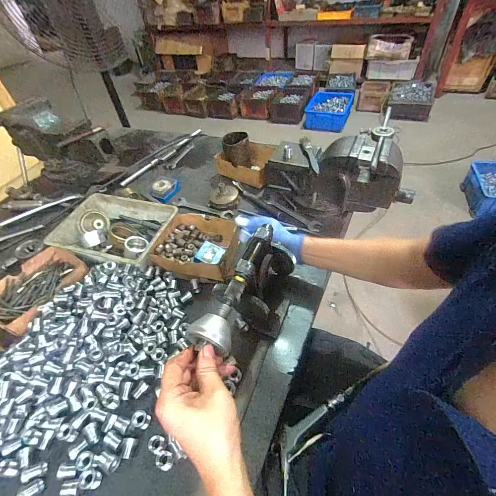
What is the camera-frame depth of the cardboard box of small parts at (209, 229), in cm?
61.3
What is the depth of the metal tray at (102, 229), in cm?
64.2
